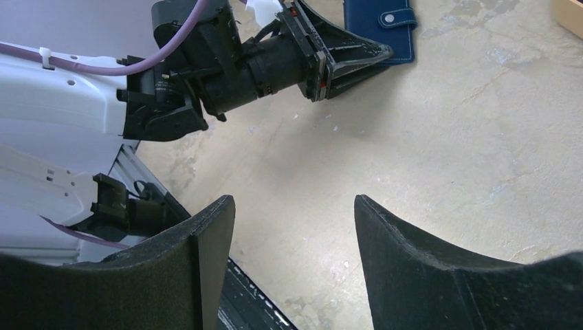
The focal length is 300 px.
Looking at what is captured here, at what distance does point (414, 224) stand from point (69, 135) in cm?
71.7

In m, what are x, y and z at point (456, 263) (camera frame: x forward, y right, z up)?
(0.065, 0.035, -0.021)

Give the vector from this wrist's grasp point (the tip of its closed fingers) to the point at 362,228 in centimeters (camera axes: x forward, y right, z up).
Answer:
(-1.9, 3.0, -1.1)

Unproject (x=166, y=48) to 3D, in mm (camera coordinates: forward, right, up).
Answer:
(246, -109, 101)

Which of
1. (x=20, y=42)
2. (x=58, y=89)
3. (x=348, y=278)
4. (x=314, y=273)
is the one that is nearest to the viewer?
(x=58, y=89)

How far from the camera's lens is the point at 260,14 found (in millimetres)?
357

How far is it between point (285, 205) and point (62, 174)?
0.966ft

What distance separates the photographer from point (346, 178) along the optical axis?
35.3 centimetres

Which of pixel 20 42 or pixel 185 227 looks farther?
pixel 20 42

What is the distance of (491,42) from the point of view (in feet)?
0.966

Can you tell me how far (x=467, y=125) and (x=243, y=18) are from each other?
17.90 inches

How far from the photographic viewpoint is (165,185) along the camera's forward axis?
58.4 centimetres

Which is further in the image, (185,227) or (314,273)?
(314,273)

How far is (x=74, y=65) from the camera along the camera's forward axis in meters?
0.251

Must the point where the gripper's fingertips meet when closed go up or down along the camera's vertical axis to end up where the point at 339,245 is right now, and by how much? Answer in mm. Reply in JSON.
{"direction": "down", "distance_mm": 71}

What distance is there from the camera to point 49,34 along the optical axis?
55.6 centimetres

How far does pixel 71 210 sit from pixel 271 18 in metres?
0.358

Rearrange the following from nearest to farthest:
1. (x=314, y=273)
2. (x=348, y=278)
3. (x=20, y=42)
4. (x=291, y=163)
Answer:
(x=348, y=278) → (x=314, y=273) → (x=291, y=163) → (x=20, y=42)

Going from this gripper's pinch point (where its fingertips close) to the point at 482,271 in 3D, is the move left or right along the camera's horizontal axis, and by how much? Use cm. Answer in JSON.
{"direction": "right", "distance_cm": 3.1}

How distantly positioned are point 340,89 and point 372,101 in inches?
1.76

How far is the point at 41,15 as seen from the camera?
54.1 centimetres

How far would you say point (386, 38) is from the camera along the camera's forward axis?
0.341 m

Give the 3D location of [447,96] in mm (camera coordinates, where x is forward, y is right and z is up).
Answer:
(308, 156, 76)

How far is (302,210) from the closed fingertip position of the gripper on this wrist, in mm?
233

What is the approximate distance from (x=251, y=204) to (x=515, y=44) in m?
0.356

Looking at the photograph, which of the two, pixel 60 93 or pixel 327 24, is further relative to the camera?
pixel 327 24

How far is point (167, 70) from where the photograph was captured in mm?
274
